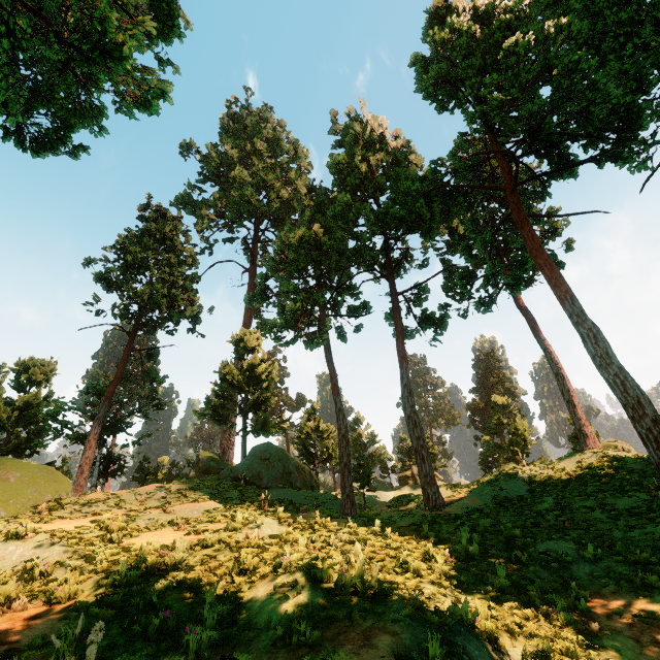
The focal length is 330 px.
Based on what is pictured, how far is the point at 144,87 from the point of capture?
8.27 m

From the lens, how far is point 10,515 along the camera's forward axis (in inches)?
541

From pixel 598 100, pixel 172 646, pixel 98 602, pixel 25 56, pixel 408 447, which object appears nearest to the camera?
pixel 172 646

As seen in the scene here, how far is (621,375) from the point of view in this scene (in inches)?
428

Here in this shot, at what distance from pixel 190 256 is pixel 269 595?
35.2 m

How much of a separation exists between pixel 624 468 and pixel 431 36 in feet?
72.1

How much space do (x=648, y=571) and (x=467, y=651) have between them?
22.3 feet

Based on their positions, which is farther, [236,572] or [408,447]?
[408,447]

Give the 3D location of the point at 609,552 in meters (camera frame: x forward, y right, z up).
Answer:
(9.11, 7.73, -6.13)

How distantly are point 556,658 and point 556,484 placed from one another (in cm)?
1409

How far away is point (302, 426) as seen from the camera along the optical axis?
107 ft

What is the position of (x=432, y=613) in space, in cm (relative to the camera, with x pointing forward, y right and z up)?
(507, 158, -435)

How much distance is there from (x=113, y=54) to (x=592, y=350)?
1692 centimetres

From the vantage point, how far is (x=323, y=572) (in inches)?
248

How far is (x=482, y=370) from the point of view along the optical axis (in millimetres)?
56844

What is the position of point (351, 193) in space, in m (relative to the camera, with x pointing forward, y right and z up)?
(22.72, 1.46, 9.41)

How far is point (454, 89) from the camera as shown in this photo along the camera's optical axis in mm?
17734

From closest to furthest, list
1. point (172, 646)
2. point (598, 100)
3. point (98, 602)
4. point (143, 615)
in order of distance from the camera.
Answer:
point (172, 646) < point (143, 615) < point (98, 602) < point (598, 100)

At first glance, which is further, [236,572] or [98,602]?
[236,572]

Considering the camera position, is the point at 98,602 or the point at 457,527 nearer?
the point at 98,602

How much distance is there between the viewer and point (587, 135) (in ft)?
51.1

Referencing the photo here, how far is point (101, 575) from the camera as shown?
7.30 metres

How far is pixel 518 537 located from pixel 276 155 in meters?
51.0
